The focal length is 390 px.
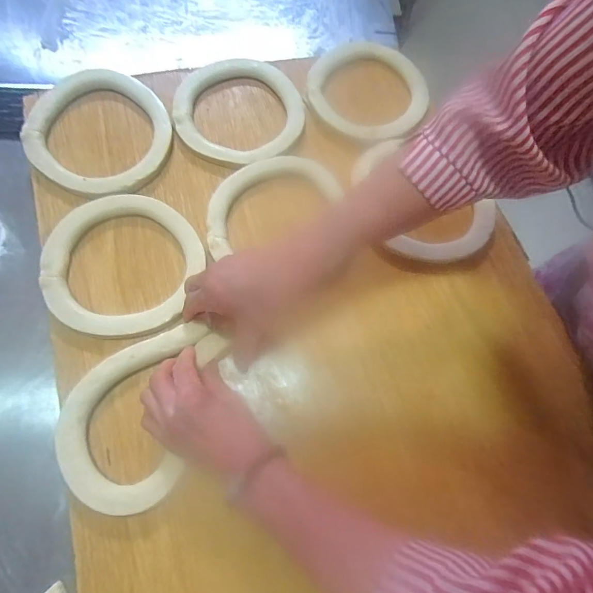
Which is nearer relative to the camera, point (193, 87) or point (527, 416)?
point (527, 416)

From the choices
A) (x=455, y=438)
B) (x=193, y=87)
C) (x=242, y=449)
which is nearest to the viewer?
(x=242, y=449)

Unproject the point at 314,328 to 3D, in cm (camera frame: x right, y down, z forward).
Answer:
(1.9, 3.5, 42.3)

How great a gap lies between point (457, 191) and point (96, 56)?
0.59 m

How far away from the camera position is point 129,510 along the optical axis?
1.129 ft

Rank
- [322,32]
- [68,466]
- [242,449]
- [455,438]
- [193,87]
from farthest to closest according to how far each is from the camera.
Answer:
[322,32]
[193,87]
[455,438]
[68,466]
[242,449]

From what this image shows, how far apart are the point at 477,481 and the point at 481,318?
0.17 metres

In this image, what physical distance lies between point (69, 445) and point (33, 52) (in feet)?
1.90

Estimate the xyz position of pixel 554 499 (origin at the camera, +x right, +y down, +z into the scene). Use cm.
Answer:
(24.5, 19.3, 36.9)

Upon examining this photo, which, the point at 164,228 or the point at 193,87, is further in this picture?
the point at 193,87

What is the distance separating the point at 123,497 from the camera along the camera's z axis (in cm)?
34.6

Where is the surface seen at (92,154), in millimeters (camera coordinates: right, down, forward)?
(-254, -176, 483)

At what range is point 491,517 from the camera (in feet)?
1.17

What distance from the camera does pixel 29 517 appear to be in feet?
1.19

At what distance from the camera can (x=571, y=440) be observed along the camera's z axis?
1.277 feet

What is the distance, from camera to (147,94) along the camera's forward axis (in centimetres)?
50.6

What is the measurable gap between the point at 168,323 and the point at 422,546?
300 millimetres

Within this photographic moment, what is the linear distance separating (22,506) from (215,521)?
0.18 meters

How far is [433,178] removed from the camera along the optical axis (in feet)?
1.04

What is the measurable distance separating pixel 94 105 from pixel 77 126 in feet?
0.13

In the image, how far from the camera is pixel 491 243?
1.533 ft

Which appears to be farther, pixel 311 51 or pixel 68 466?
pixel 311 51

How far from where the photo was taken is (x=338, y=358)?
0.42 meters
